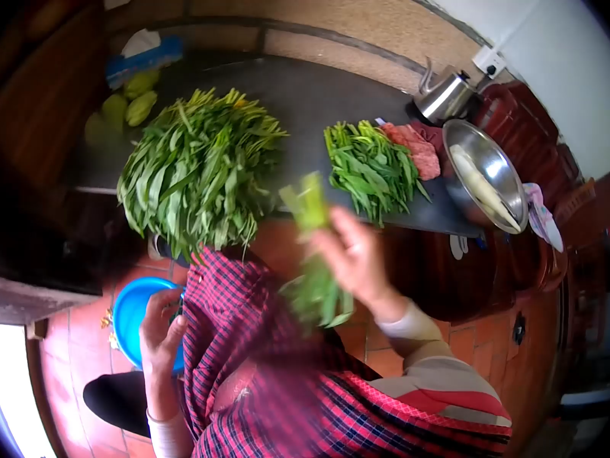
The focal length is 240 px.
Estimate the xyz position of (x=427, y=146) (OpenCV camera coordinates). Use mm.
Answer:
(320, -214, 528)

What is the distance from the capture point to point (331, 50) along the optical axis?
543 mm

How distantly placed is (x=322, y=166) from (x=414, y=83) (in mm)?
506

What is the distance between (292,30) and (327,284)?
25.42 inches

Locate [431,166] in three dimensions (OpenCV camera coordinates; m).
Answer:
(0.309, -0.152, 0.503)

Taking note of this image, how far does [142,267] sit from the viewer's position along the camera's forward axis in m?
0.751

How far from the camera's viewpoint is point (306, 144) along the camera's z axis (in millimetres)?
460

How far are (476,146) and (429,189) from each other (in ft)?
0.725

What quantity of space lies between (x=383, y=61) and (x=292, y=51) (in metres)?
0.283

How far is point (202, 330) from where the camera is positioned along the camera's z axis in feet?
1.503

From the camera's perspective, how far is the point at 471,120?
0.575 metres

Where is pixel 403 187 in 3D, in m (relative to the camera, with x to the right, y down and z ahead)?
(0.215, -0.090, 0.476)

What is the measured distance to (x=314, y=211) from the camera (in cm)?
25.2

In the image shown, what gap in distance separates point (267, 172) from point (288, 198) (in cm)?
19.5

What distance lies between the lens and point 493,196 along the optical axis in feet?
1.437

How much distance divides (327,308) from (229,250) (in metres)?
0.282

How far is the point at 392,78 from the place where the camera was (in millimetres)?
623

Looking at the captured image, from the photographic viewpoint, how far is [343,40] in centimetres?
50.6
